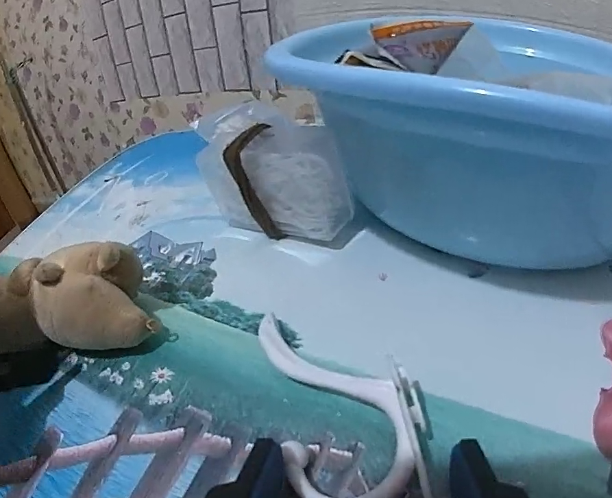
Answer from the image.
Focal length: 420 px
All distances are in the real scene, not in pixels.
direct distance the spot at pixel (53,466)–the spot at pixel (543,66):
388 millimetres.
range delta the spot at pixel (231,143) minus the spot at pixel (53,466):
70 millimetres.
camera range to the spot at pixel (65,437):
148 millimetres.
the spot at pixel (42,414) range from camera:
160 millimetres.
the spot at pixel (42,414) distance from the spot at pixel (65,437):
24 millimetres.
measured depth of the spot at pixel (543,66):
266 millimetres.
